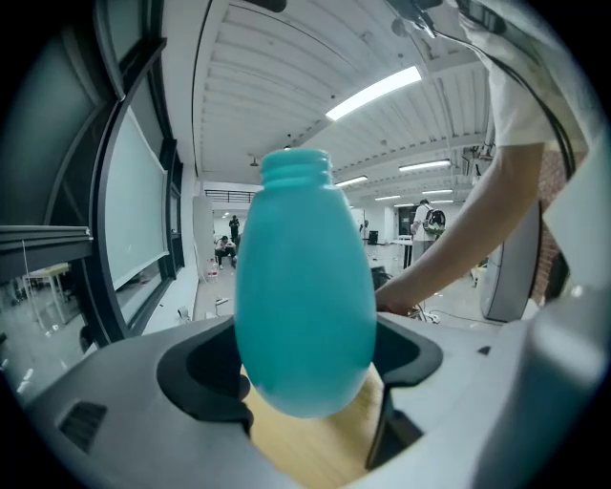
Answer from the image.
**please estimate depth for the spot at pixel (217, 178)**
3.699 m.

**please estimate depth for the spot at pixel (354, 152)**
3.018 m.

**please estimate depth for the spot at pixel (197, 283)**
2.346 m.

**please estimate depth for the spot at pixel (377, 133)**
2.205 m.

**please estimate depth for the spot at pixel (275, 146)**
2.807 m.

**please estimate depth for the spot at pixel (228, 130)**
2.020 m.

